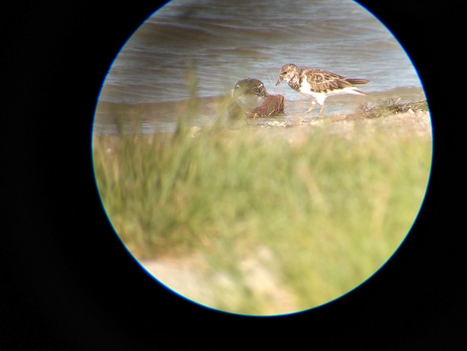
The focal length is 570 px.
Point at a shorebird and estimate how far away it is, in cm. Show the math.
Pixel: (317, 83)
Edges: (279, 77), (364, 93)
Size in pixels = √((364 − 279)² + (93 − 77)²) = 86 px
Physical size ≈ 21.5 cm
Depth = focal length × physical size / size in pixels = 570 × 21.5 / 86 = 142.5 cm
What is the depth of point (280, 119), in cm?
141.1
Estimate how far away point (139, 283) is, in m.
1.410
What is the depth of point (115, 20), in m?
1.365
